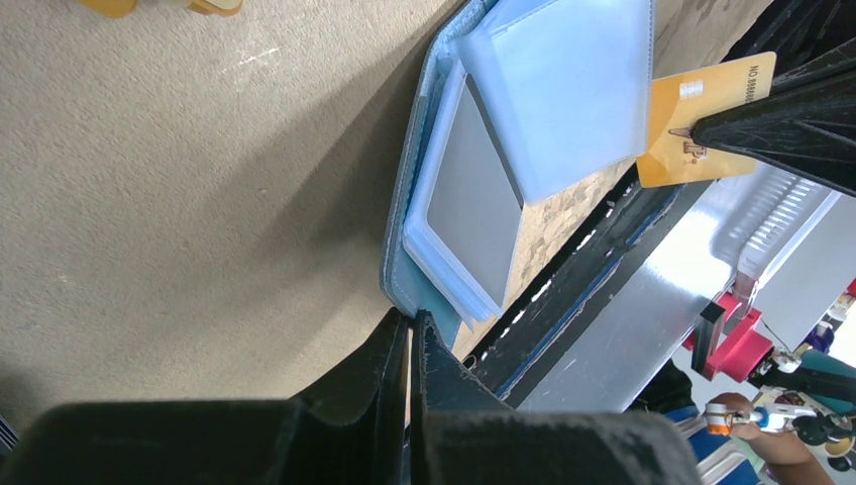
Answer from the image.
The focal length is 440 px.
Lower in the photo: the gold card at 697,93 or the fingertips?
the fingertips
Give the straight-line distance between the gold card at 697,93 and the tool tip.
0.153 metres
